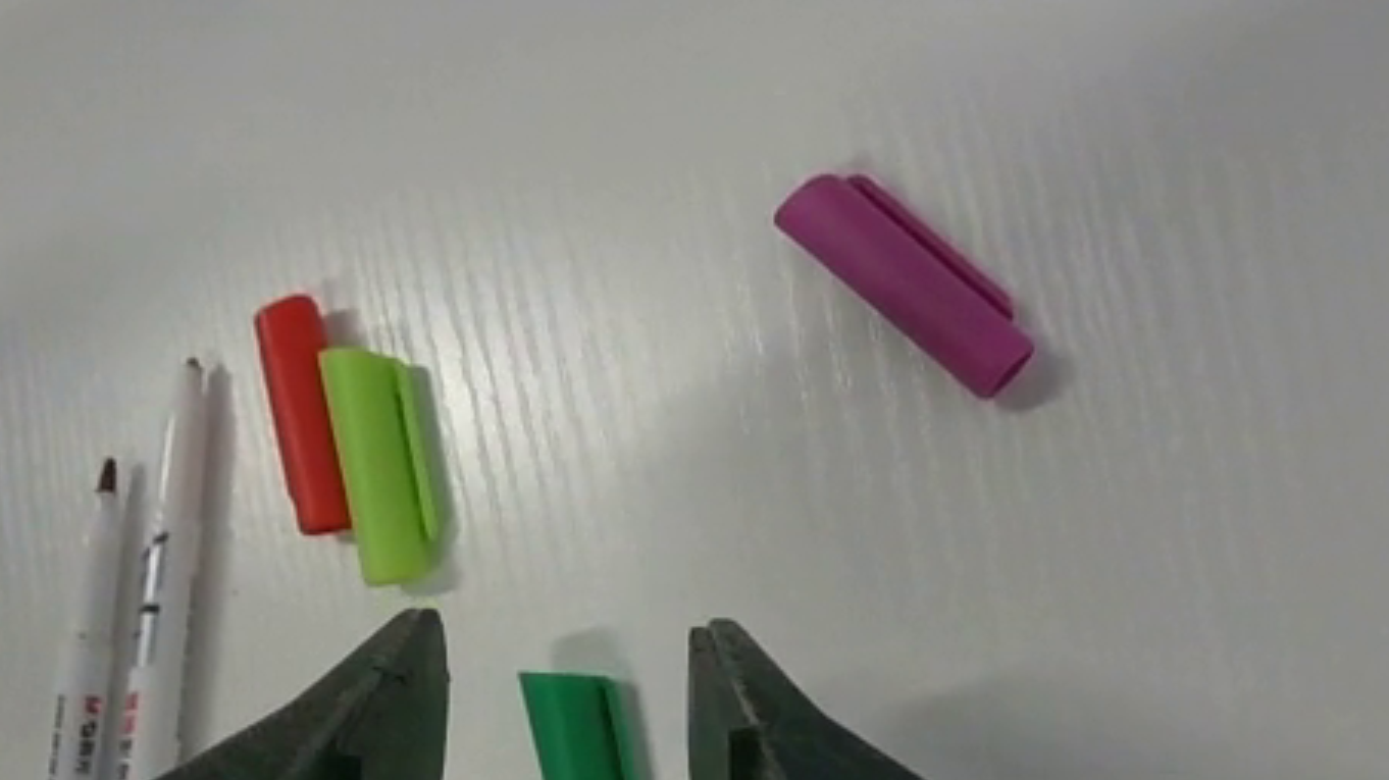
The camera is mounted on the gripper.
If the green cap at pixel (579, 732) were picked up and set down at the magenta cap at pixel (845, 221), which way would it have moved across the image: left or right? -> right
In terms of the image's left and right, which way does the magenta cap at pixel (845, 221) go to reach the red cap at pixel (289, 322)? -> left
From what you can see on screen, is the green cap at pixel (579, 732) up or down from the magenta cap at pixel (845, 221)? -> down
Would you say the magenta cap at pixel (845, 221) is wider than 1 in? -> no
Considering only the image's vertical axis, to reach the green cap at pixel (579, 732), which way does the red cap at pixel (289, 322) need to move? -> down
